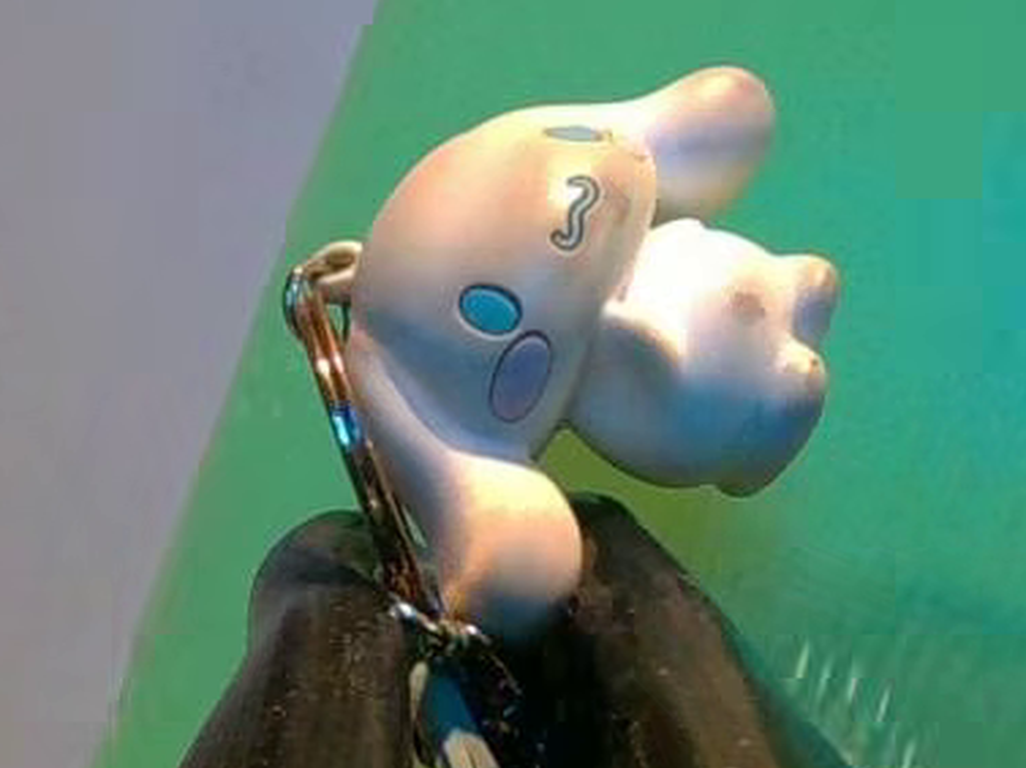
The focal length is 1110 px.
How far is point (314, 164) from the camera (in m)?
0.178
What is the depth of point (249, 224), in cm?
18.1
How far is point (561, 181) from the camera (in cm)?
8.7
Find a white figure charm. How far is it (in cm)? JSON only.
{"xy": [545, 287], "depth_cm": 8.6}
